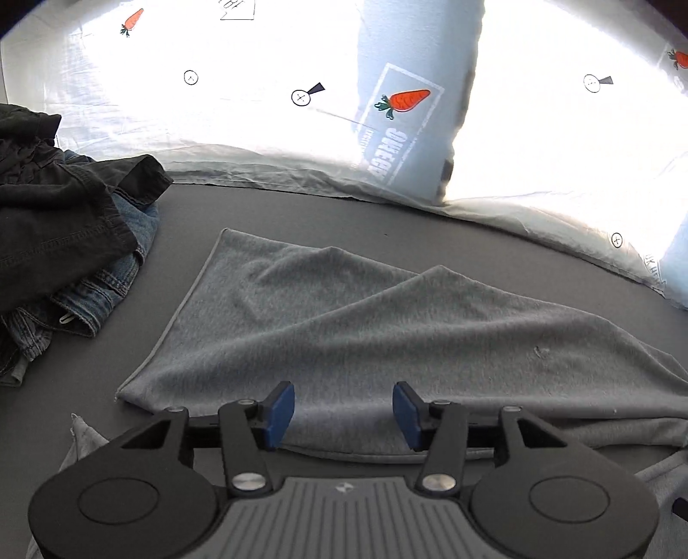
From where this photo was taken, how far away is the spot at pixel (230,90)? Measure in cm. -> 38.1 cm.
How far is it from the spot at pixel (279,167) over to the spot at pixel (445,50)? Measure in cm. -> 31.3 cm.
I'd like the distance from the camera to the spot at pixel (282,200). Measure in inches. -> 17.9 in.
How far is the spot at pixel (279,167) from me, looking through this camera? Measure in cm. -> 47.9 cm.
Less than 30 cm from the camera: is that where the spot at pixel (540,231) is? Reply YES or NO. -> NO.
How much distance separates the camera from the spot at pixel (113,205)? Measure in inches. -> 12.2 in.
